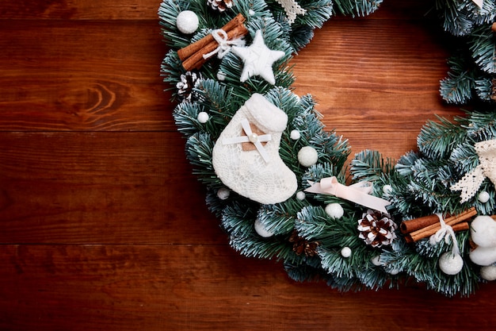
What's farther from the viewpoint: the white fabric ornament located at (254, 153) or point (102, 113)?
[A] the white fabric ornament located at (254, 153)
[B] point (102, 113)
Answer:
[B]
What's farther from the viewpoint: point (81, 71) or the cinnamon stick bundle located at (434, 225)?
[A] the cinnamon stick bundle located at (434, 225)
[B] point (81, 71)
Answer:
[B]
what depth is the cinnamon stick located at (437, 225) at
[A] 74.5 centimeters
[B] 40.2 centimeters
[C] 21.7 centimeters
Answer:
[A]
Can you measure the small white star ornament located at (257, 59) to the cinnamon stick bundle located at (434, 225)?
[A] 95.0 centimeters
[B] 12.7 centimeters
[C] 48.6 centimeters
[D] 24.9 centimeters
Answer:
[D]
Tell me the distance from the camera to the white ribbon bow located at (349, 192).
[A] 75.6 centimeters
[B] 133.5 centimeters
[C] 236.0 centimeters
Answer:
[A]
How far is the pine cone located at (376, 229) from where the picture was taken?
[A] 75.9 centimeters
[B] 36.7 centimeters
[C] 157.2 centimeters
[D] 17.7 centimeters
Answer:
[A]
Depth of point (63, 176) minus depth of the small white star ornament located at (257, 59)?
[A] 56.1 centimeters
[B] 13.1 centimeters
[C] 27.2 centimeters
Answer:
[B]
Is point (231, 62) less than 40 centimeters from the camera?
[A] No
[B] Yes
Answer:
[A]
